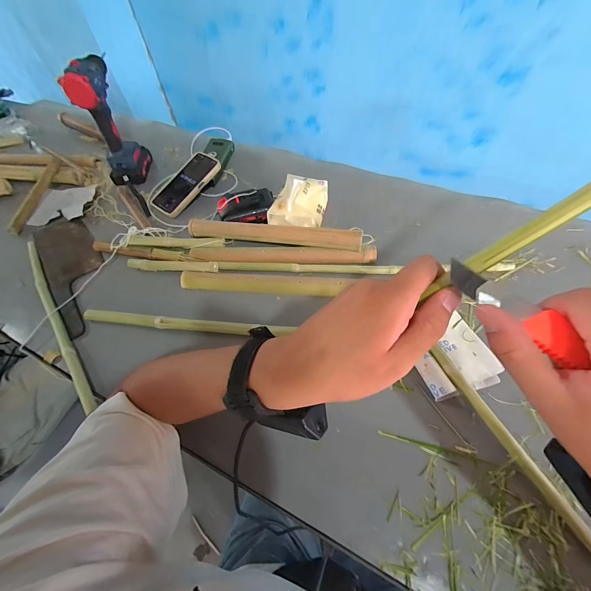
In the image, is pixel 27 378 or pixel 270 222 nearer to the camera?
pixel 270 222

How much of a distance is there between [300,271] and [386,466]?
31.5 centimetres

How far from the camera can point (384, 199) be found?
0.59 meters

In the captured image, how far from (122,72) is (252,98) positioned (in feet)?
1.67

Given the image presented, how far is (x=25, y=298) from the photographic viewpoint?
20.80 inches

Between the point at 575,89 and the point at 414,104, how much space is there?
396 mm

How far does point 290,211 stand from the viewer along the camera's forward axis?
51.6 centimetres

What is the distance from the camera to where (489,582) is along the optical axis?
28.0cm

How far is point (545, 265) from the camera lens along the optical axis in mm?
490

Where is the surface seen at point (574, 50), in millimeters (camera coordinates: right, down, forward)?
(682, -598, 696)

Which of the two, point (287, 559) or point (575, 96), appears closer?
point (287, 559)

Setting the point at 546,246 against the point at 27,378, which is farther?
the point at 27,378

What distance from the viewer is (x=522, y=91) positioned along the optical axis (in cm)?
79.3

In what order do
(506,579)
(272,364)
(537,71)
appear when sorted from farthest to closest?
(537,71) > (506,579) > (272,364)

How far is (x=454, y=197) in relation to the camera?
1.883 ft

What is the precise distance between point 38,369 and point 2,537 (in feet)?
2.08

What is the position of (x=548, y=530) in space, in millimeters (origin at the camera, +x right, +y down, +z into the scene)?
(266, 247, 300)

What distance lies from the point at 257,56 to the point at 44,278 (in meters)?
1.02

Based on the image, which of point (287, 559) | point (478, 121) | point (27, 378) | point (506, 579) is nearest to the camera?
point (506, 579)

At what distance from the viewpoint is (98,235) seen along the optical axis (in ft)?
1.92

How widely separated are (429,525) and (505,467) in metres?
0.11

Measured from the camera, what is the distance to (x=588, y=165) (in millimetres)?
838

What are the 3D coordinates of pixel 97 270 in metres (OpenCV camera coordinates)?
(-0.373, -0.047, 0.536)
